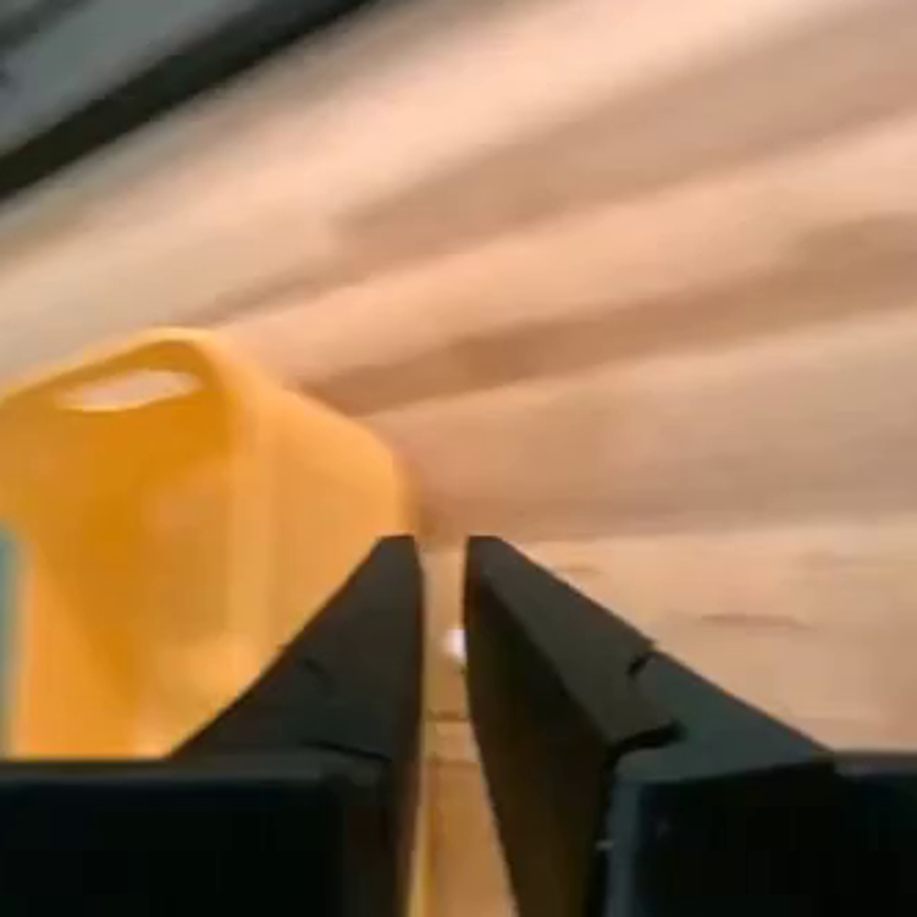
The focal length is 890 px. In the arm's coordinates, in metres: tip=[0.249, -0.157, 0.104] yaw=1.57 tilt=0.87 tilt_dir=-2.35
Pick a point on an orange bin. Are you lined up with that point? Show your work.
Orange bin: pixel (191, 498)
Spot straight below the gripper: (756, 585)
Gap right in the image: about -0.183 m
Gap up in the image: about 0.032 m
Image right, in the arm's axes = (cos(yaw), sin(yaw)) = (cos(1.57), sin(1.57)) = (0.001, 1.000)
Image up, in the arm's axes = (-sin(yaw), cos(yaw)) = (-1.000, 0.001)
Move = gap right * image right + gap up * image up = -0.183 * (0.001, 1.000) + 0.032 * (-1.000, 0.001) = (-0.032, -0.183) m
Goal = tip + move = (0.249, -0.157) + (-0.032, -0.183) = (0.217, -0.340) m
Length of the move = sqrt((-0.032)^2 + (-0.183)^2) = 0.186 m
Lined up (within 0.02 m)? 0.186 >= 0.02, so no
